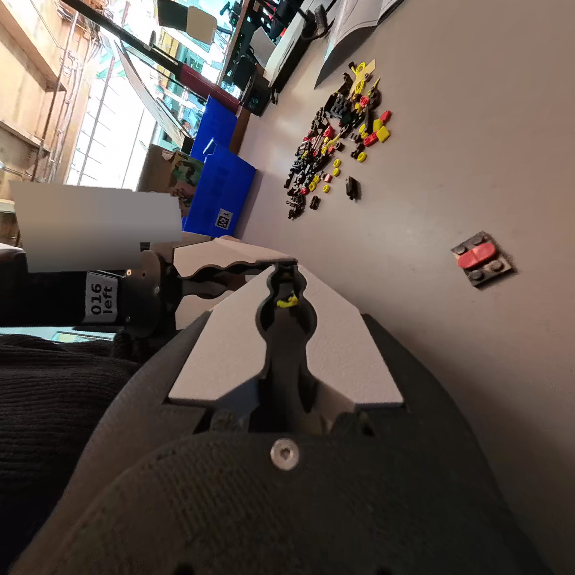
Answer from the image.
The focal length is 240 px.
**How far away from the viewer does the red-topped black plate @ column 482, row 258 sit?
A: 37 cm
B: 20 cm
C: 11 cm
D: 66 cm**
C

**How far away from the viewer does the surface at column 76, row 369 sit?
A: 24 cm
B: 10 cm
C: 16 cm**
A

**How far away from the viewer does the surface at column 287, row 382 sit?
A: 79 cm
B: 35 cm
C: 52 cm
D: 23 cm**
D

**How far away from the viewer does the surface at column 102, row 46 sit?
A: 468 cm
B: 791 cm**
A

